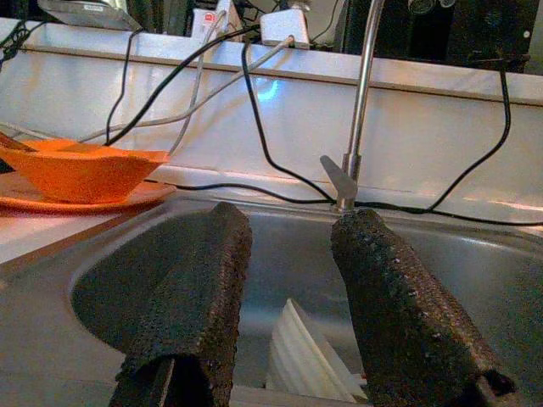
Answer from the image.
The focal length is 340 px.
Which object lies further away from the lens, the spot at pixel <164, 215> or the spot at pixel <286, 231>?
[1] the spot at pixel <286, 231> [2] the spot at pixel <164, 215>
1
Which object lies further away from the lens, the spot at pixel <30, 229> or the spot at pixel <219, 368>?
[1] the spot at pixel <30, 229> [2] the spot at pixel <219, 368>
1
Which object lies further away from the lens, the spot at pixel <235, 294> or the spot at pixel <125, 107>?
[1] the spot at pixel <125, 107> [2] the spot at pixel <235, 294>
1
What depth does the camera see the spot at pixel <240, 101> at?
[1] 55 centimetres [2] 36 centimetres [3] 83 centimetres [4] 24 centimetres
1
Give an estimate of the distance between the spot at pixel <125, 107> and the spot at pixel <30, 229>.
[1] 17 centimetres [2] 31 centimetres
2
